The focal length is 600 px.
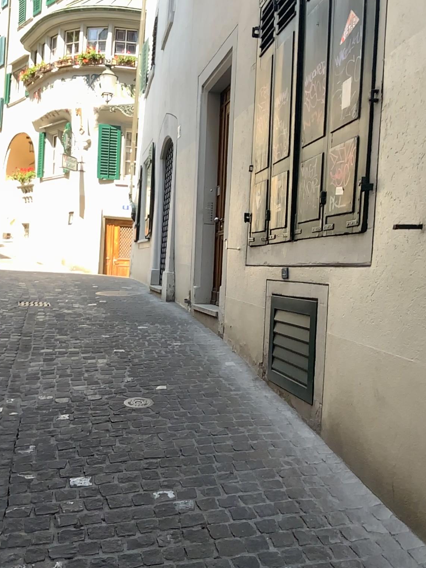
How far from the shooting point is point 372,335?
111 inches

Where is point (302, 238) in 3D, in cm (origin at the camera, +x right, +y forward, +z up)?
(58, 382, 30)

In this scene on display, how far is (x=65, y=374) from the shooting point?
4.41 m

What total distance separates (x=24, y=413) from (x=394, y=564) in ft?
7.55

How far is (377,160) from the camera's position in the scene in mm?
2825

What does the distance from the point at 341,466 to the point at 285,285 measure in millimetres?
1401

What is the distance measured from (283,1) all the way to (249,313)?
2.48 m

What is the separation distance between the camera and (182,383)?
4.29 metres

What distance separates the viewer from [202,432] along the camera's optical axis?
3423 mm

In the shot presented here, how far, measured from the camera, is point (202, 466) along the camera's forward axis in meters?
3.01

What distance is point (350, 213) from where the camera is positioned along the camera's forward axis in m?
3.11

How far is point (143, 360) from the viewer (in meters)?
4.83

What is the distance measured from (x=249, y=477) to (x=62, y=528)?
910 millimetres

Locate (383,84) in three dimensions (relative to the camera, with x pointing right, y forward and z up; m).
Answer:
(0.82, 2.84, 0.96)

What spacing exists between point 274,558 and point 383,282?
1.27m

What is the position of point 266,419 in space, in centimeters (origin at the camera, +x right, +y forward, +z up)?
(33, 365, -83)

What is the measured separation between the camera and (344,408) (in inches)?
122

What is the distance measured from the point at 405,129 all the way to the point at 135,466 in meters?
2.04
